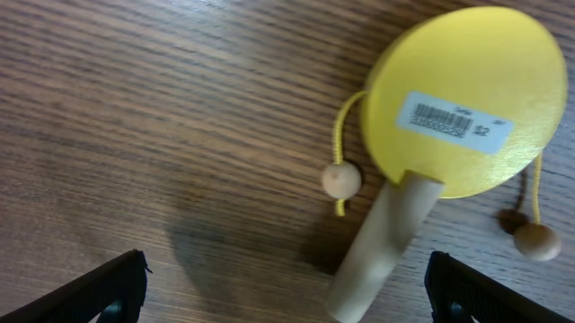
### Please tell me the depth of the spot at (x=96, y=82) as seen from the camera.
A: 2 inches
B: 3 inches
B

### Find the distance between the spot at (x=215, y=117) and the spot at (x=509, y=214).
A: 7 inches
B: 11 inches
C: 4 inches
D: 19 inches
C

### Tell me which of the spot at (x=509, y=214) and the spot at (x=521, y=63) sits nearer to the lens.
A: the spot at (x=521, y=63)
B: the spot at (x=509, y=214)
A

